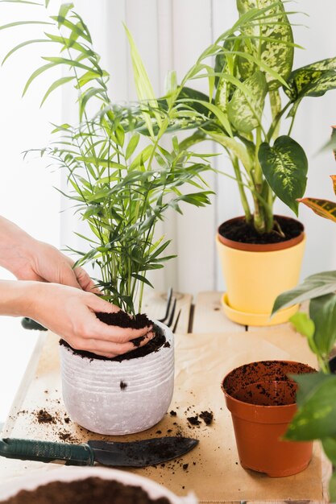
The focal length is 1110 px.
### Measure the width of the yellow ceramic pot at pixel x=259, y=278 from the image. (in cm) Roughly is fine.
16 cm

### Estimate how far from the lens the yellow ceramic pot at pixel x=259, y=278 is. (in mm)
1875 mm

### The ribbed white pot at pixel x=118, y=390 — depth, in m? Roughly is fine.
1.48 m

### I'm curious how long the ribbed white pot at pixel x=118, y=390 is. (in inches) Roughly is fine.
6 in

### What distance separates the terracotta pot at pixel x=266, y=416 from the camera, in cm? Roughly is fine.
137 cm

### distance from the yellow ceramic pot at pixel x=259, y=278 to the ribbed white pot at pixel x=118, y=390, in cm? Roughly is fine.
48 cm

